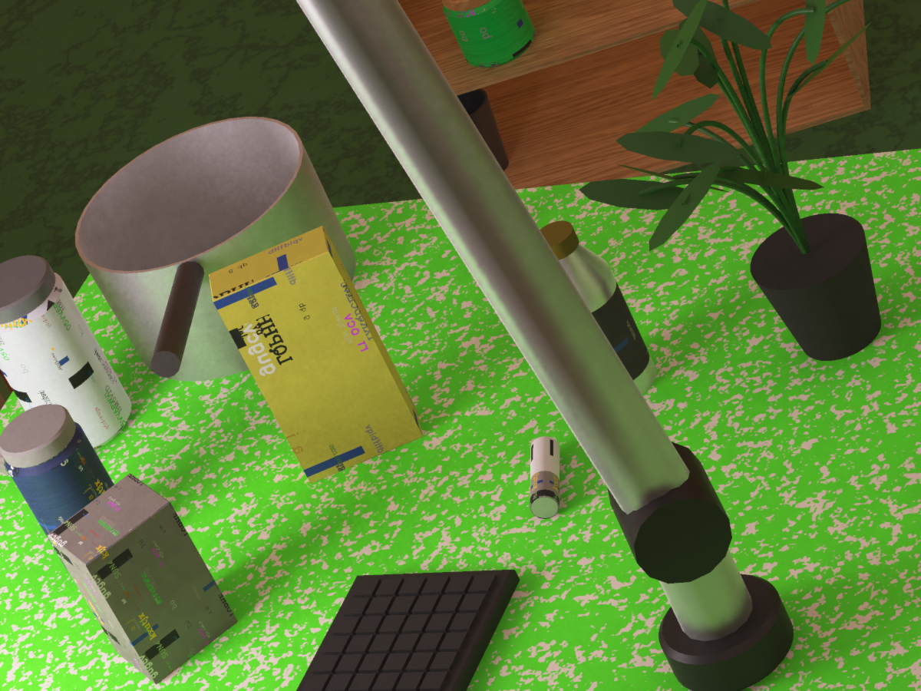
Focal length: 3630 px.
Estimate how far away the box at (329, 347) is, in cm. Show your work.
Actual size ≈ 9.6 cm
Endpoints: (257, 384), (374, 325)
Apparent size = √((374 - 257)² + (384 - 325)²) = 131 px
Distance from the camera = focal length · actual size / apparent size = 3630 · 9.6 / 131 = 266.0 cm
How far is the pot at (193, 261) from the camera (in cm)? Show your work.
Actual size ≈ 19.5 cm
Endpoints: (112, 310), (321, 185)
Apparent size = √((321 - 112)² + (310 - 185)²) = 244 px
Distance from the camera = focal length · actual size / apparent size = 3630 · 19.5 / 244 = 290.1 cm
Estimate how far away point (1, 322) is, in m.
2.804
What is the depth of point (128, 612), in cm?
257.0
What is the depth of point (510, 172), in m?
4.276
